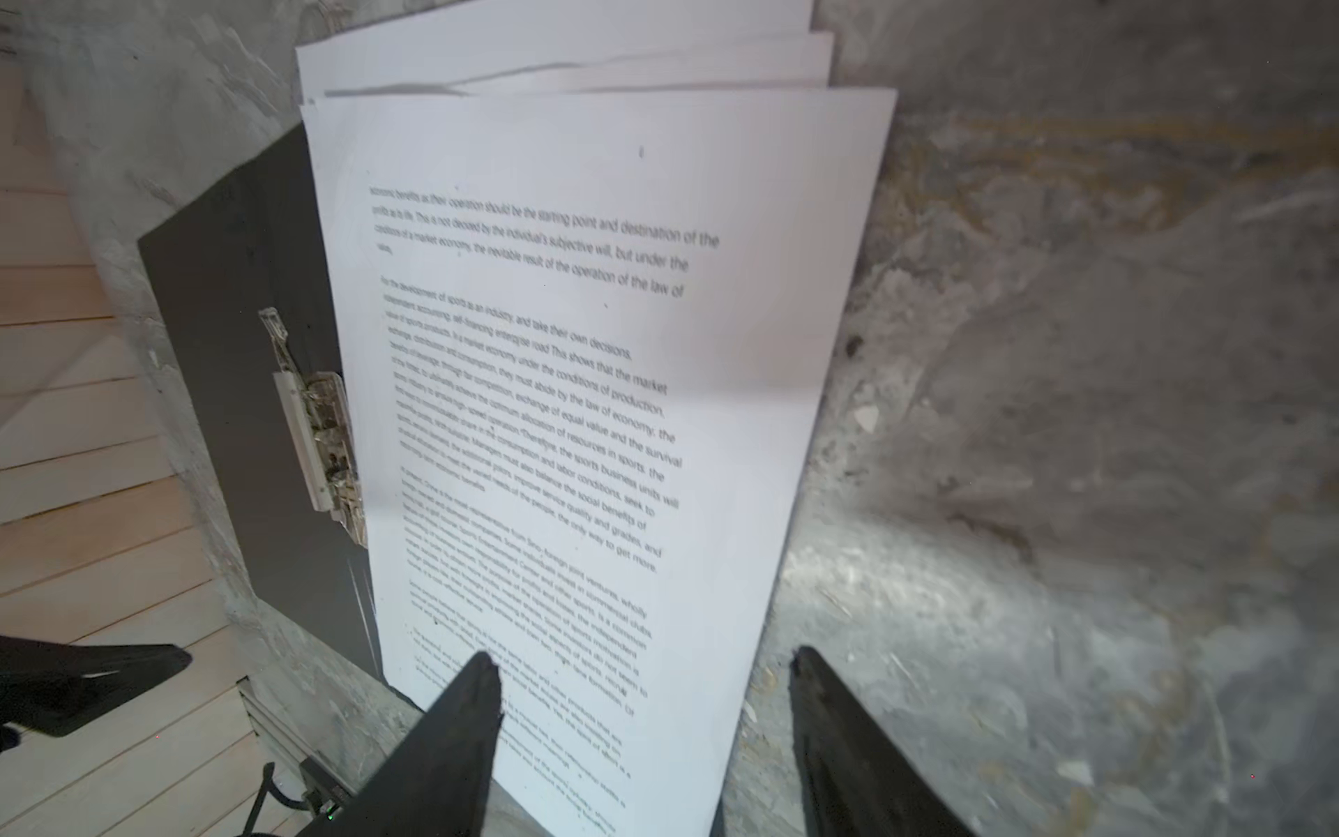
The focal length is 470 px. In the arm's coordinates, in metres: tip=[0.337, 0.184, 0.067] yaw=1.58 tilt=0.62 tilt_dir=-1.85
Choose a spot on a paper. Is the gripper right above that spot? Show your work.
Paper: at (593, 259)
Going straight down, the gripper lands at: (738, 547)
Gap right in the picture ≈ -0.049 m
Gap up in the picture ≈ 0.074 m
Picture right, in the arm's axes = (cos(yaw), sin(yaw)) = (cos(1.58), sin(1.58)) = (-0.009, 1.000)
Picture up, in the arm's axes = (-sin(yaw), cos(yaw)) = (-1.000, -0.009)
Move = gap right × picture right + gap up × picture up = -0.049 × (-0.009, 1.000) + 0.074 × (-1.000, -0.009) = (-0.074, -0.050) m
New position = tip + move = (0.337, 0.184) + (-0.074, -0.050) = (0.263, 0.134) m
Distance to move = √((-0.074)² + (-0.050)²) = 0.089 m
Lined up (within 0.02 m)? 0.089 ≥ 0.02, so no
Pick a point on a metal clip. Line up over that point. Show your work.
Metal clip: at (332, 486)
Going straight down, the gripper lands at: (738, 547)
Gap right in the picture ≈ -0.229 m
Gap up in the picture ≈ -0.039 m, after correcting for the viewing angle (in raw pixels, the point is above the landing spot)
Picture right, in the arm's axes = (cos(yaw), sin(yaw)) = (cos(1.58), sin(1.58)) = (-0.009, 1.000)
Picture up, in the arm's axes = (-sin(yaw), cos(yaw)) = (-1.000, -0.009)
Move = gap right × picture right + gap up × picture up = -0.229 × (-0.009, 1.000) + (-0.039) × (-1.000, -0.009) = (0.041, -0.229) m
New position = tip + move = (0.337, 0.184) + (0.041, -0.229) = (0.378, -0.045) m
Distance to move = √(0.041² + (-0.229)²) = 0.233 m
Lined up before the move (within 0.02 m)? 0.233 ≥ 0.02, so no
